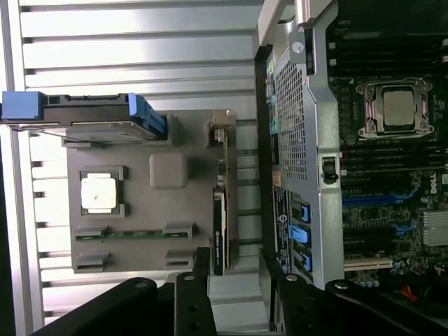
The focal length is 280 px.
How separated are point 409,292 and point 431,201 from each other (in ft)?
0.40

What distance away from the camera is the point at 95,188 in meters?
0.34

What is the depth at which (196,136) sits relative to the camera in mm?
361

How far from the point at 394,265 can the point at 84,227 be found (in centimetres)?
40.1

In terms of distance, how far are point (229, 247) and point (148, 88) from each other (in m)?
0.23

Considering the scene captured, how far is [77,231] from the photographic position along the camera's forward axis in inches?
13.17

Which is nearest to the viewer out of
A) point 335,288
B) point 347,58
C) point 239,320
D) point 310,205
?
point 335,288

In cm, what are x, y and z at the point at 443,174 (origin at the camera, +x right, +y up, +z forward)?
(29.1, -0.4, 36.0)

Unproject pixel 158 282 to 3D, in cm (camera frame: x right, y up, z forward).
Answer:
(-8.6, -14.7, 36.5)

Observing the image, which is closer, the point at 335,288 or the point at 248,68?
the point at 335,288

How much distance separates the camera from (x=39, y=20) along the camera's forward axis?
0.35m

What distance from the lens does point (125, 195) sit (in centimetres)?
35.6

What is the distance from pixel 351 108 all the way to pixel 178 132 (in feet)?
0.74

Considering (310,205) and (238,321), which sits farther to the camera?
(238,321)

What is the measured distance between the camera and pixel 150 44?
36.2cm

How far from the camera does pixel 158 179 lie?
220mm

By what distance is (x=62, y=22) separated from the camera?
356mm
